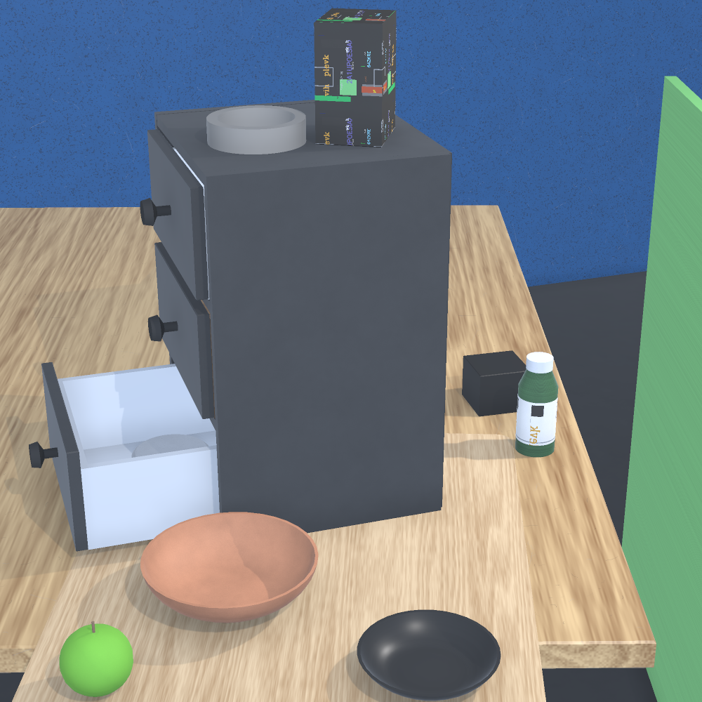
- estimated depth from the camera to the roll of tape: 4.1 feet
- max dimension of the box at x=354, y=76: 0.4 feet
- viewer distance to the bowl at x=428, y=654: 3.9 feet
